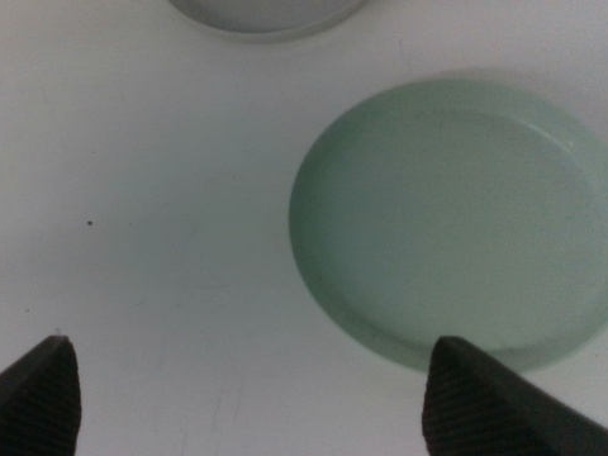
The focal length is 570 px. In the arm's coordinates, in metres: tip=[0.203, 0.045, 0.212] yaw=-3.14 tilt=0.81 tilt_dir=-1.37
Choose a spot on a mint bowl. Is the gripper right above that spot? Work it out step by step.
Mint bowl: pixel (461, 217)
Going straight down, the gripper lands at: (313, 453)
Offset right in the picture ≈ 0.094 m
Offset up in the picture ≈ 0.131 m
Picture right, in the arm's axes = (cos(yaw), sin(yaw)) = (cos(-3.14), sin(-3.14)) = (-1.000, -0.002)
Picture up, in the arm's axes = (-sin(yaw), cos(yaw)) = (0.002, -1.000)
Move = offset right * picture right + offset up * picture up = 0.094 * (-1.000, -0.002) + 0.131 * (0.002, -1.000) = (-0.094, -0.131) m
Target = tip + move = (0.203, 0.045) + (-0.094, -0.131) = (0.109, -0.086) m
Length of the move = sqrt((-0.094)^2 + (-0.131)^2) = 0.161 m
Lined up (within 0.02 m)? 0.161 >= 0.02, so no
